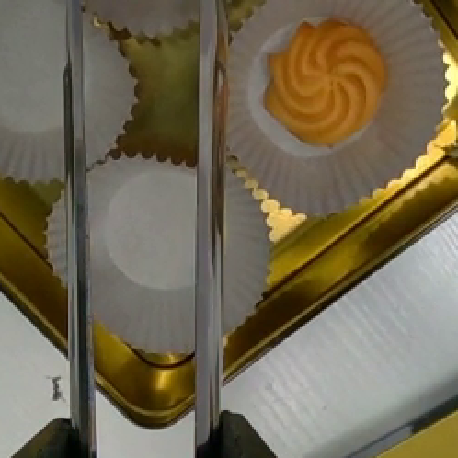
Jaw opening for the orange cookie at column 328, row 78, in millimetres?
40 mm
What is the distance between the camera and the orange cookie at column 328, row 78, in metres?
0.245 m
